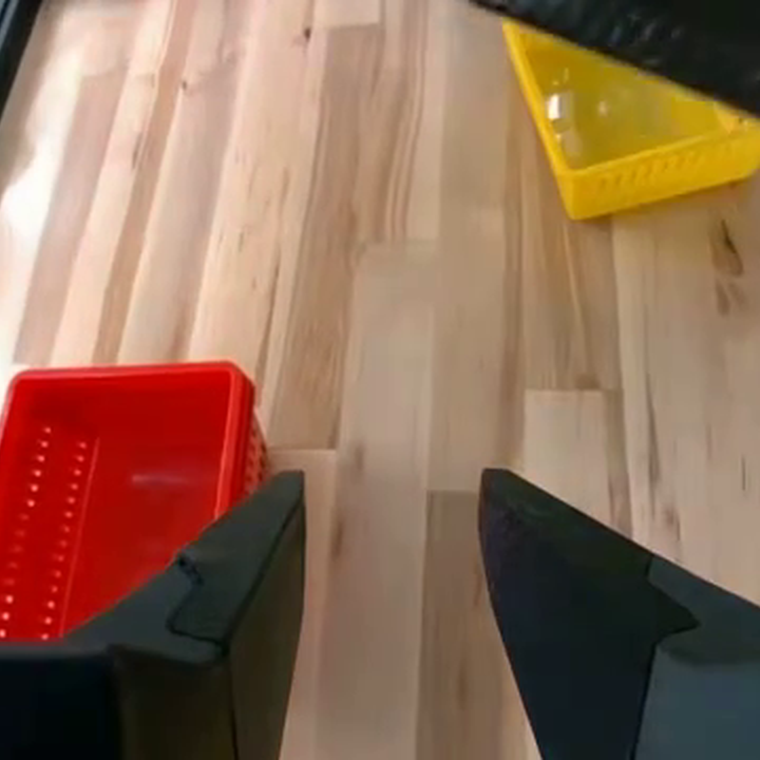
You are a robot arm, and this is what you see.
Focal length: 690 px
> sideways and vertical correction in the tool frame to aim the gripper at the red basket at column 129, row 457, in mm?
Left: 117mm, then down: 97mm.
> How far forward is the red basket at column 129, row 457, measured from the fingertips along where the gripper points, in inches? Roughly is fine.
9in.
